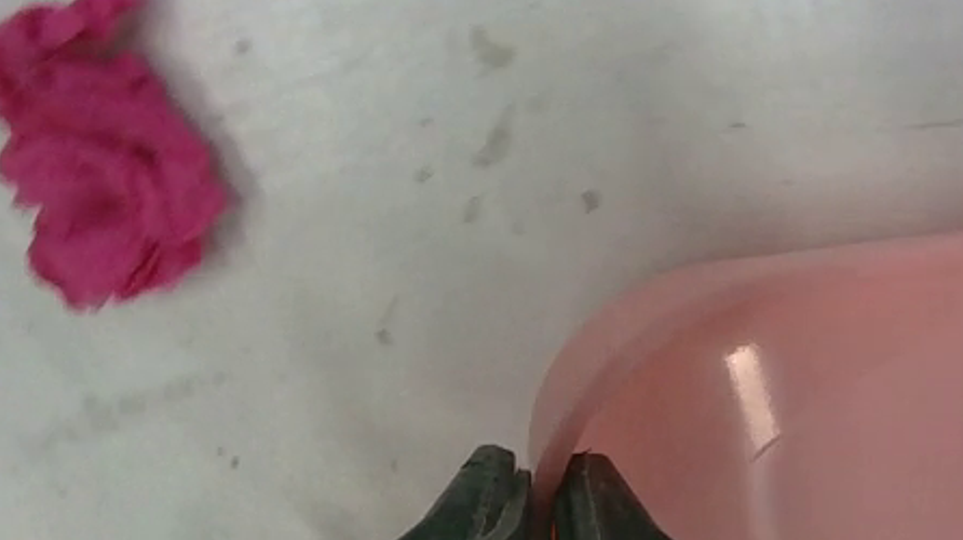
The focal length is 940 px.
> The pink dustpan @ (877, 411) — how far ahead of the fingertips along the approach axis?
About 2.8 cm.
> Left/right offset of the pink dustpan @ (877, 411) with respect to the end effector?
6.6 cm to the right.
